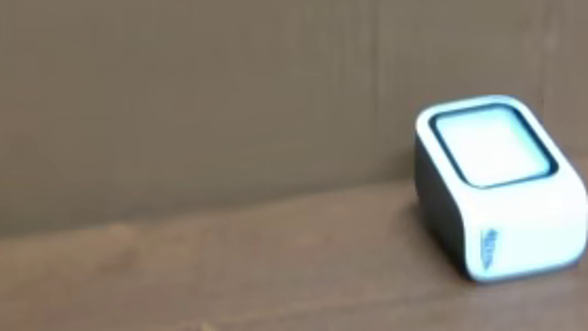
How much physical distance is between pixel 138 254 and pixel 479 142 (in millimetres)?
289

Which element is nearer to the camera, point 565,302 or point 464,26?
point 565,302

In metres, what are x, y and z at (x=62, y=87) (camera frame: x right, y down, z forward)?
(-0.207, -0.070, 0.590)

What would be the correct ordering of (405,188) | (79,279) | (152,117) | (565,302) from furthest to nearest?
(405,188), (152,117), (79,279), (565,302)

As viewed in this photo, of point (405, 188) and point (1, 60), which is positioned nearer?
point (1, 60)

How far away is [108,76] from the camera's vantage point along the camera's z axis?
23.27 inches

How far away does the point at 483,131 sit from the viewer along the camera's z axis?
1.825 feet

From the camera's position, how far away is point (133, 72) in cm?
59.4

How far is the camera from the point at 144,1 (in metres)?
0.568

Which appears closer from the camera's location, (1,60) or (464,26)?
(1,60)

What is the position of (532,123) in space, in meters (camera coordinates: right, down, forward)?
(0.178, -0.031, 0.563)

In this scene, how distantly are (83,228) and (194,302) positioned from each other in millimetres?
191

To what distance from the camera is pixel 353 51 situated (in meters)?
0.614

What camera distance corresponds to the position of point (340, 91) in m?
0.628

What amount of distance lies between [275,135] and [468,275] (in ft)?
0.691

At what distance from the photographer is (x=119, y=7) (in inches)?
22.34

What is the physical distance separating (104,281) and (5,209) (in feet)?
0.525

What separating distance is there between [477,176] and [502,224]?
0.042 meters

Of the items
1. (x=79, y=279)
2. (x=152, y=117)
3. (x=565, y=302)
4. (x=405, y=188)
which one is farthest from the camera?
(x=405, y=188)

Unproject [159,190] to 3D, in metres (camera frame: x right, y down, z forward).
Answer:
(-0.130, 0.024, 0.646)

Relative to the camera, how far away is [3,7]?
553mm

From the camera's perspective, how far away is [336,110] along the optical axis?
0.636 metres

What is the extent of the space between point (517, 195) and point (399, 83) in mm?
168
